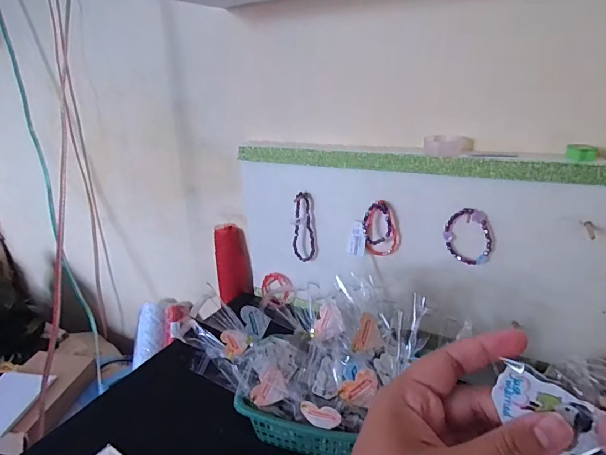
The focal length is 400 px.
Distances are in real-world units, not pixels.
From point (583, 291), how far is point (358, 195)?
32.7 cm

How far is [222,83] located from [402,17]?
1.341 feet

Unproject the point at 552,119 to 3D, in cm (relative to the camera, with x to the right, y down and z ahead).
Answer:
(32.5, -14.0, 51.5)

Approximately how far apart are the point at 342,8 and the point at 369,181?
1.472 feet

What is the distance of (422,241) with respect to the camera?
0.592m

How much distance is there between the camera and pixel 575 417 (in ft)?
0.619

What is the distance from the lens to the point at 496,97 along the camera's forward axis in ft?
1.753

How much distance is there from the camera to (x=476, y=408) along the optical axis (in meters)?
0.219

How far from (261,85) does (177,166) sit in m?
0.241

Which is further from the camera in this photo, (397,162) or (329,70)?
(329,70)

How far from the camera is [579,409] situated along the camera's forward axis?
0.619 ft

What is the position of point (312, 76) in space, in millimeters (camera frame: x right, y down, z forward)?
(20, -327, 857)

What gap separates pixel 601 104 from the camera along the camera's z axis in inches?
19.32

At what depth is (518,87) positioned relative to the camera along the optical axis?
523mm

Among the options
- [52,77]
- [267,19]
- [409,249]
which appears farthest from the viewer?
[52,77]

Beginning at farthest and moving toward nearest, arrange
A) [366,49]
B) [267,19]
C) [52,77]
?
[52,77], [366,49], [267,19]

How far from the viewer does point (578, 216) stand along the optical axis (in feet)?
1.621

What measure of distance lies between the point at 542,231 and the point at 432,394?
15.63 inches

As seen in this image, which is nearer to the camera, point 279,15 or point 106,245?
point 279,15

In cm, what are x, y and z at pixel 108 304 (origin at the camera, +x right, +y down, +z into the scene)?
(-55.6, 21.9, 113.3)

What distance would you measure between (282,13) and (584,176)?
61.7cm

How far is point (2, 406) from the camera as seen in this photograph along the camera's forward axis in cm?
82.8

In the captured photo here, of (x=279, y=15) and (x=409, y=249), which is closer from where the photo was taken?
(x=409, y=249)
